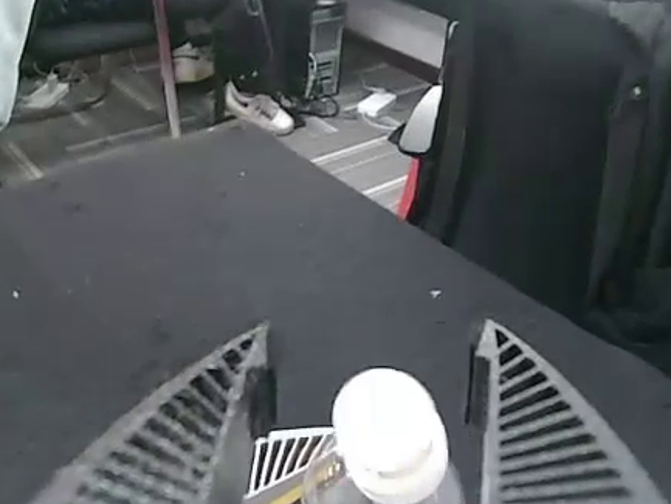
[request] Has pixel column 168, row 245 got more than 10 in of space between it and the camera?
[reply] yes
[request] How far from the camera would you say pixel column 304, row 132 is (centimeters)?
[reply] ~220.8 cm
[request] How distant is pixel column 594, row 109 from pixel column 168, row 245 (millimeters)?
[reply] ~403 mm
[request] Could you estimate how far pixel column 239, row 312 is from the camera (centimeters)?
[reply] ~51.4 cm
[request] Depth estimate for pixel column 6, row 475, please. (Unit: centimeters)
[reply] ~40.1 cm
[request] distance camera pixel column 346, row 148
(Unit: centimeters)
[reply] ~216.0 cm
